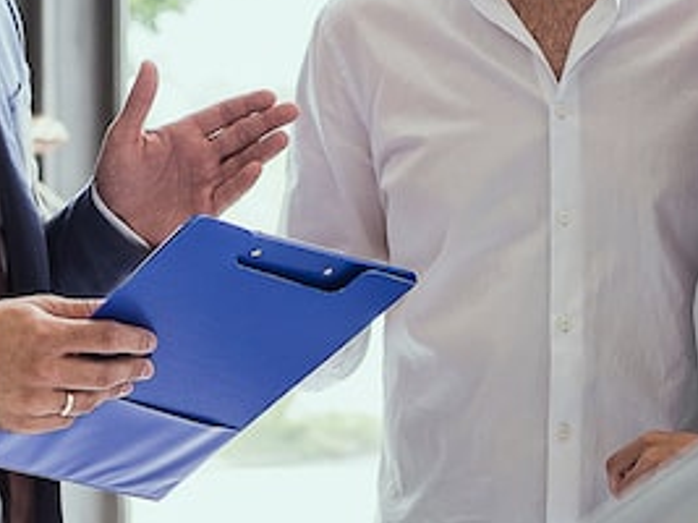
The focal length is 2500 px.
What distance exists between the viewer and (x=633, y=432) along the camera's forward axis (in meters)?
2.16

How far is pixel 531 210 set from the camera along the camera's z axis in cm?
222

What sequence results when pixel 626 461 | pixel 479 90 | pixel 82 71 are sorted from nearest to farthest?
pixel 626 461
pixel 479 90
pixel 82 71

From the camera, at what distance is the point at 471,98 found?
227cm

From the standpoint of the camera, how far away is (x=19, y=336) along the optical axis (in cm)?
178

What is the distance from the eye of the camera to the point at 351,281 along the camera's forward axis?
5.58 feet

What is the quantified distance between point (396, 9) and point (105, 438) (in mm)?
585

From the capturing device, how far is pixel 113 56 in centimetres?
685

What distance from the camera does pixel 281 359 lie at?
181 centimetres

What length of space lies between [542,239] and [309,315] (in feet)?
1.66

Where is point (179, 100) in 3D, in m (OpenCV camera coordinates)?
(-0.45, -0.43, 6.62)

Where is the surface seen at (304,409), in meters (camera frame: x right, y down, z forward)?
(-0.11, 0.38, 6.44)

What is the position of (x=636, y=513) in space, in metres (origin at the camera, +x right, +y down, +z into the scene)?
(0.13, 0.12, 1.16)

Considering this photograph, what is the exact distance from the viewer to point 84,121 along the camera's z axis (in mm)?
6841

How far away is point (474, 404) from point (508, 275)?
0.12m

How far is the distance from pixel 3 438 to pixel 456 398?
1.72 feet

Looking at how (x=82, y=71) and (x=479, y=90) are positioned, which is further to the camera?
(x=82, y=71)

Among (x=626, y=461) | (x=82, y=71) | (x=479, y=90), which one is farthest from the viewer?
(x=82, y=71)

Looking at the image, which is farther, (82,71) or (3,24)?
(82,71)

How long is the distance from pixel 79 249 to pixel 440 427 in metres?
0.36

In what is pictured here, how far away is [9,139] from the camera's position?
214 cm

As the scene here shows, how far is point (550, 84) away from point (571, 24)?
76 mm
